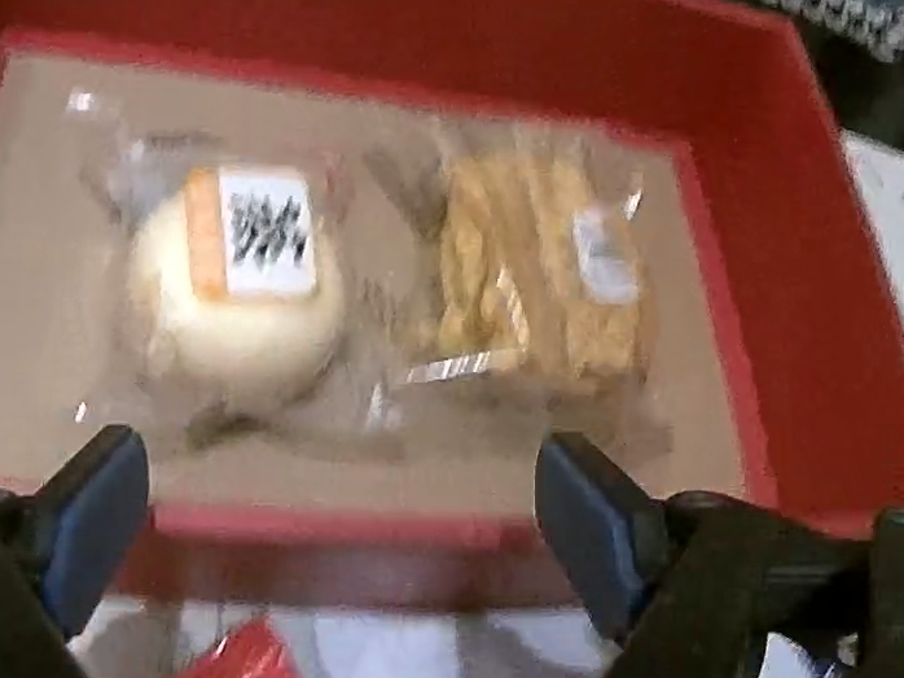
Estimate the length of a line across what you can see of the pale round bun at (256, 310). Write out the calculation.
Actual size ≈ 5.4 cm
Opposite edges: (127, 284), (343, 328)
Size in the image = √((343 − 127)² + (328 − 284)²) = 220 px
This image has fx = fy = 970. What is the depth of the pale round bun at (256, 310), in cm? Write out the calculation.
Depth = focal length × actual size / size in the image = 970 × 5.4 / 220 = 23.8 cm
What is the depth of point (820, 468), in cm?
26.8
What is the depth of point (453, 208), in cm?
27.1
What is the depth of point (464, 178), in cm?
27.2
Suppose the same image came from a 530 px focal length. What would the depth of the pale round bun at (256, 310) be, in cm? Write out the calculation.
Depth = focal length × actual size / size in the image = 530 × 5.4 / 220 = 13.0 cm
